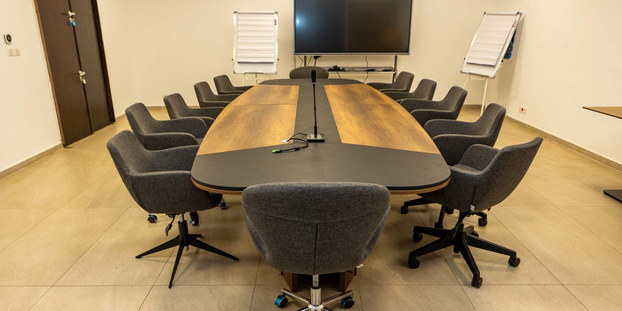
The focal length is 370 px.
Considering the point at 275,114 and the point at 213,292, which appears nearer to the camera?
the point at 213,292

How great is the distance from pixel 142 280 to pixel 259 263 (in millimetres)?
716

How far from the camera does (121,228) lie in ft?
9.47

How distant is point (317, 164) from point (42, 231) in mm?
2309

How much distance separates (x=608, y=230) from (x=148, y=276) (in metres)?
3.33

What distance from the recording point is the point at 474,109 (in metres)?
7.21

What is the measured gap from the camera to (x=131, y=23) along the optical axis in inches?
265

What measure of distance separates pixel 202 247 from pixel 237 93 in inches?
113

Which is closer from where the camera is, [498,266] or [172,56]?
[498,266]

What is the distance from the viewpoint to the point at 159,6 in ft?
21.9

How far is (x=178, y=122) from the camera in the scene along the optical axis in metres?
3.29

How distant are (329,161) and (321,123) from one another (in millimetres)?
883

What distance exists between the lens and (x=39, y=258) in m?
2.48

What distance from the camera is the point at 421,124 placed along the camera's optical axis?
372cm

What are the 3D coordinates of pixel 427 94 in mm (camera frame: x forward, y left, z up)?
(4391, -1366, 713)

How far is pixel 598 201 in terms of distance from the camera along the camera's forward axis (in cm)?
332

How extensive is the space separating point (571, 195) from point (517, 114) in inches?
120

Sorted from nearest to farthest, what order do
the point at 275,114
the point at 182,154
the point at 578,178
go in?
the point at 182,154 < the point at 275,114 < the point at 578,178

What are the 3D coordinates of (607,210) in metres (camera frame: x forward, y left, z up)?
(3.17, -2.52, -0.46)

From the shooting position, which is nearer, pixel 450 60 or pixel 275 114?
pixel 275 114

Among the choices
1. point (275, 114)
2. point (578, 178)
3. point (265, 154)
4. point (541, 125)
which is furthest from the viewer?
point (541, 125)

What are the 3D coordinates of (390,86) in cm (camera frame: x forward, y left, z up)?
(551, -118, 102)

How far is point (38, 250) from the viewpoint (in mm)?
2572
